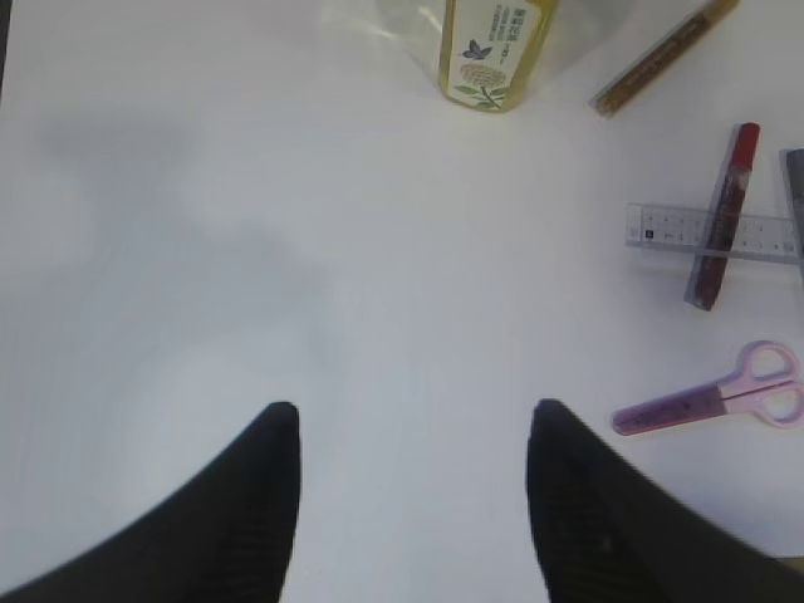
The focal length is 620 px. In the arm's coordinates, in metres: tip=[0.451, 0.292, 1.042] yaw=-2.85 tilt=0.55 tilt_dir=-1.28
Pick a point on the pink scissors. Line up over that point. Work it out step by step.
Pink scissors: pixel (744, 392)
Where the gripper would land: (405, 410)
Offset right in the picture ≈ 0.213 m
Offset up in the picture ≈ 0.015 m
Picture right, in the arm's axes = (cos(yaw), sin(yaw)) = (cos(-2.85), sin(-2.85)) = (-0.958, -0.287)
Picture up, in the arm's axes = (-sin(yaw), cos(yaw)) = (0.287, -0.958)
Move = offset right · picture right + offset up · picture up = 0.213 · (-0.958, -0.287) + 0.015 · (0.287, -0.958) = (-0.200, -0.076) m
Goal = tip + move = (0.451, 0.292) + (-0.200, -0.076) = (0.251, 0.216) m
Length of the move = √((-0.200)² + (-0.076)²) = 0.214 m
Lined up before moving (within 0.02 m)? 0.214 ≥ 0.02, so no
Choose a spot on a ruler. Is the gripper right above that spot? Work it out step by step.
Ruler: pixel (662, 229)
Where the gripper would land: (405, 410)
Offset right in the picture ≈ 0.169 m
Offset up in the picture ≈ 0.121 m
Picture right, in the arm's axes = (cos(yaw), sin(yaw)) = (cos(-2.85), sin(-2.85)) = (-0.958, -0.287)
Picture up, in the arm's axes = (-sin(yaw), cos(yaw)) = (0.287, -0.958)
Move = offset right · picture right + offset up · picture up = 0.169 · (-0.958, -0.287) + 0.121 · (0.287, -0.958) = (-0.127, -0.164) m
Goal = tip + move = (0.451, 0.292) + (-0.127, -0.164) = (0.324, 0.128) m
Length of the move = √((-0.127)² + (-0.164)²) = 0.207 m
Lined up (within 0.02 m)? 0.207 ≥ 0.02, so no
